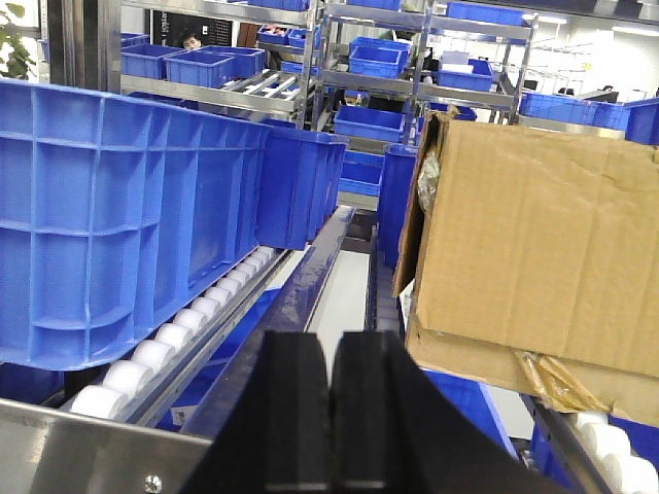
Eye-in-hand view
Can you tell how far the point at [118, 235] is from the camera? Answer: about 31.9 centimeters
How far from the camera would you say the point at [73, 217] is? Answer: about 29.4 centimeters
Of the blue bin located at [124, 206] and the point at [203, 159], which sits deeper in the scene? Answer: the point at [203, 159]
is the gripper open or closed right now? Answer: It looks closed, with the two dark fingers together at the bottom of the view.
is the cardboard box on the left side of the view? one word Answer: No
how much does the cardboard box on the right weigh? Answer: Can't tell the cardboard box's weight from a photo.
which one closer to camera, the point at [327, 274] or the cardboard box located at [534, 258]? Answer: the cardboard box located at [534, 258]
